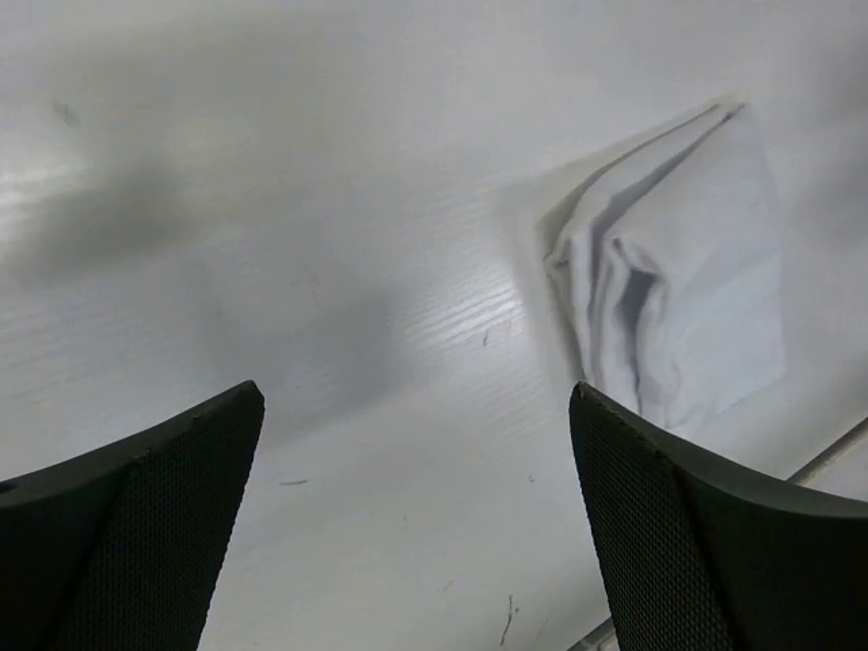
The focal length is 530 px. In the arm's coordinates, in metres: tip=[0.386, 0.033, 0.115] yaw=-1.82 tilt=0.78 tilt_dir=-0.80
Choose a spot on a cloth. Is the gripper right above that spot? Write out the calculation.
Cloth: at (692, 324)
Going straight down, the gripper lands at: (319, 320)
Error right in the picture ≈ 0.228 m
Error up in the picture ≈ -0.021 m
Picture right, in the arm's axes = (cos(yaw), sin(yaw)) = (cos(-1.82), sin(-1.82)) = (-0.247, -0.969)
Picture up, in the arm's axes = (-sin(yaw), cos(yaw)) = (0.969, -0.247)
Move = error right × picture right + error up × picture up = 0.228 × (-0.247, -0.969) + (-0.021) × (0.969, -0.247) = (-0.077, -0.216) m
Goal = tip + move = (0.386, 0.033) + (-0.077, -0.216) = (0.309, -0.183) m
Length of the move = √((-0.077)² + (-0.216)²) = 0.229 m
Lined up (within 0.02 m)? 0.229 ≥ 0.02, so no
